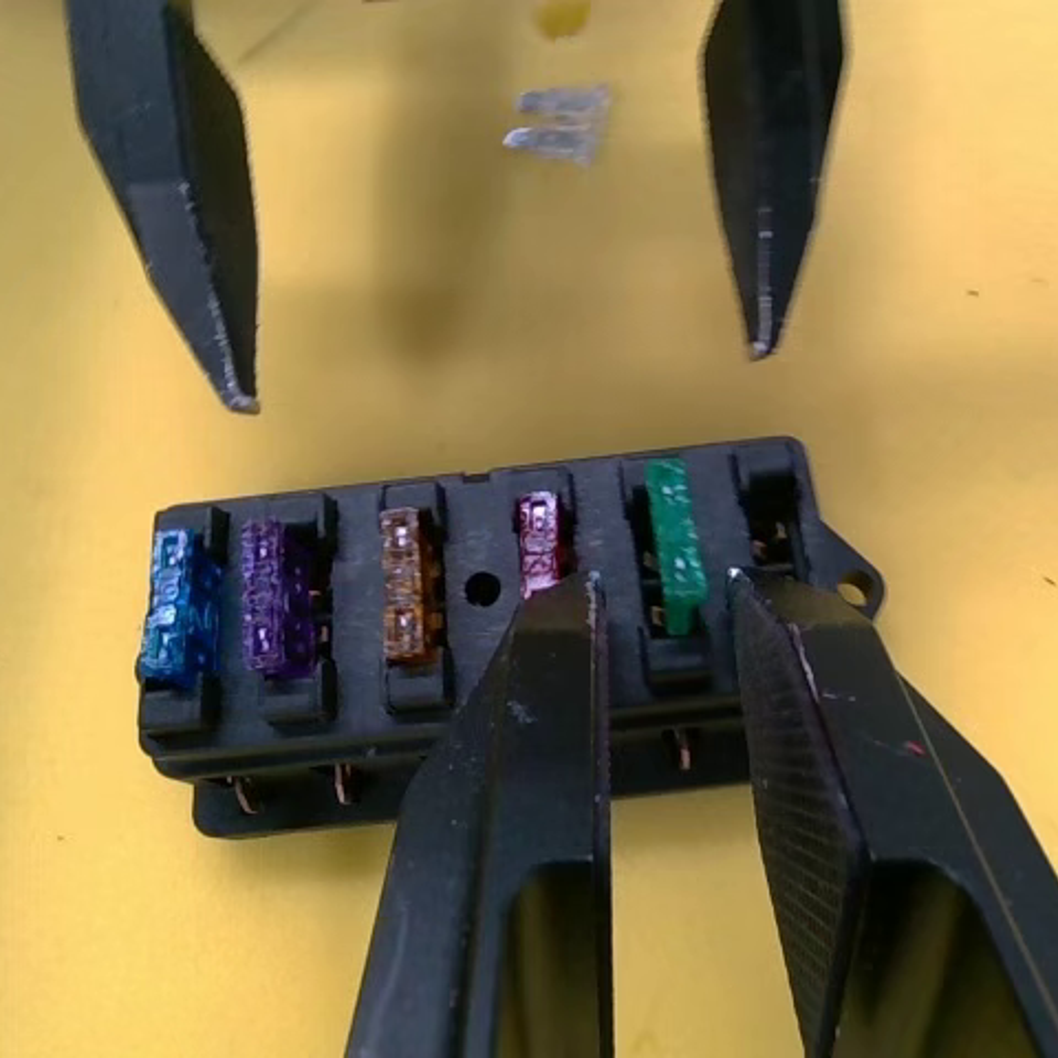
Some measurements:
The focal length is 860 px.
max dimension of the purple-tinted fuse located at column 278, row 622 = 2.1cm
